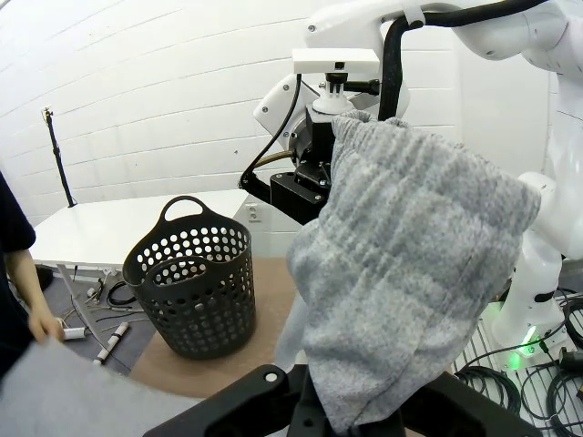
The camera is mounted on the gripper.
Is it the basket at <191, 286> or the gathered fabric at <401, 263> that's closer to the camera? the gathered fabric
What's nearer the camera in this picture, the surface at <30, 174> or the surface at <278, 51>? the surface at <278, 51>
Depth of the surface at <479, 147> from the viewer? 5 ft
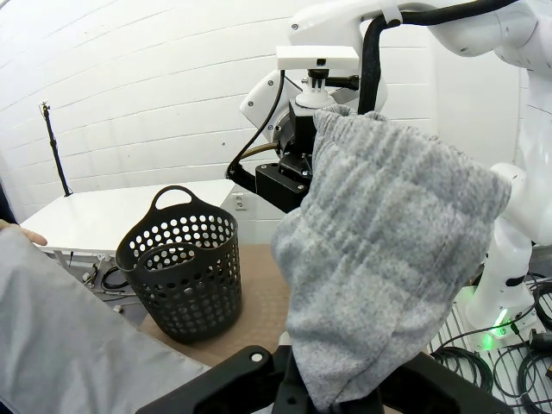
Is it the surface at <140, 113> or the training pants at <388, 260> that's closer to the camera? the training pants at <388, 260>
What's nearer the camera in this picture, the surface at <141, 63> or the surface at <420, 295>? the surface at <420, 295>
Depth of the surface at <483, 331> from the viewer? 2 ft
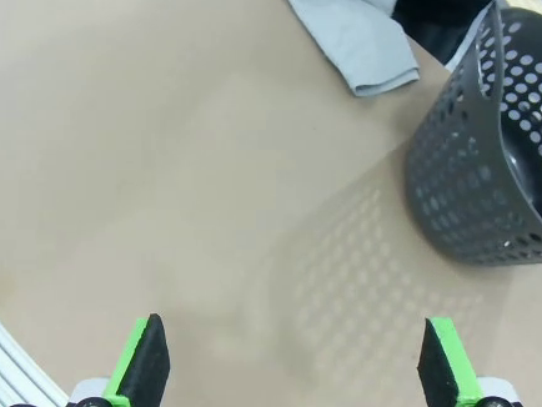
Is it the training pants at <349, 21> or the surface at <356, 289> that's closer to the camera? the surface at <356, 289>
